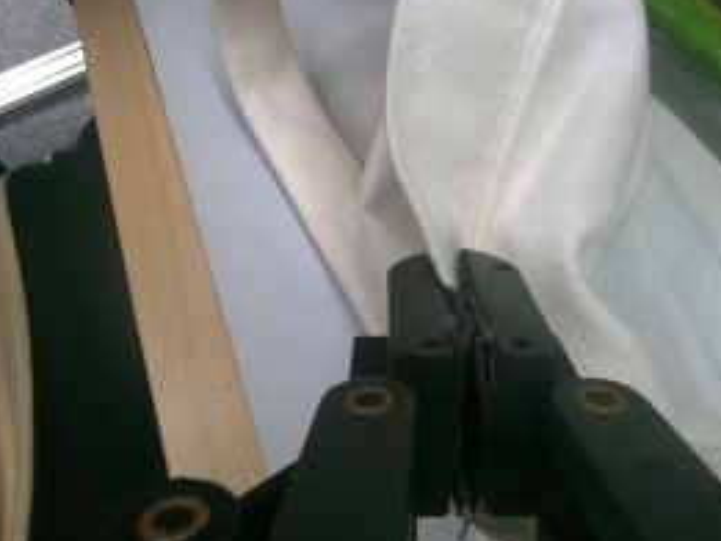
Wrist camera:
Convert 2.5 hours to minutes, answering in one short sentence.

2.5 hours is 150 minutes.

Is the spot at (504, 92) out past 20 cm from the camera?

no

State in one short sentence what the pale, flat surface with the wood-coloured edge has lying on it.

White fabric is lying on the pale surface.

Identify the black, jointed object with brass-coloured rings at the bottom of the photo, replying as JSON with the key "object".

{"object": "robot gripper"}

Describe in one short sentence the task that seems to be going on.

A gripper seems to be grasping a piece of fabric to handle or move it.

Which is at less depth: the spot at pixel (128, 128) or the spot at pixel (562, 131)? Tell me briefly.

That's the spot at pixel (562, 131).

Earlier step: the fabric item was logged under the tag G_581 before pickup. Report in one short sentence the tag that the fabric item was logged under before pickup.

The fabric item was logged under the tag G_581.

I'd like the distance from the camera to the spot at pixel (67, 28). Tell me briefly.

Maybe 114.1 cm.

